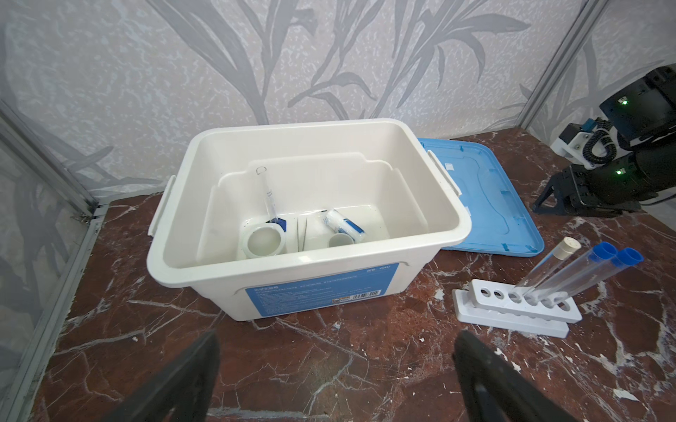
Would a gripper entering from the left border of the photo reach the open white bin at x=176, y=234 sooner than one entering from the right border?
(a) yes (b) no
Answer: a
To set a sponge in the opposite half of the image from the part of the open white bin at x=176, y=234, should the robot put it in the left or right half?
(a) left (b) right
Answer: b
